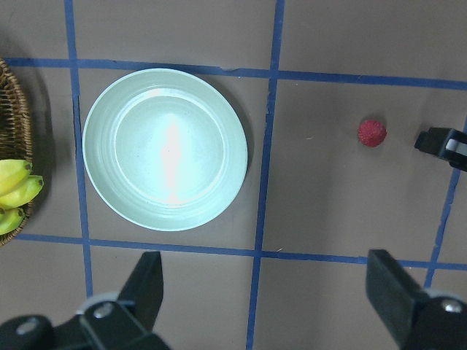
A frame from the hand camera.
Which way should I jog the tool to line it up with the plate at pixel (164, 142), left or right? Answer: left
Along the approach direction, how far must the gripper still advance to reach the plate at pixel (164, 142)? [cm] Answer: 26
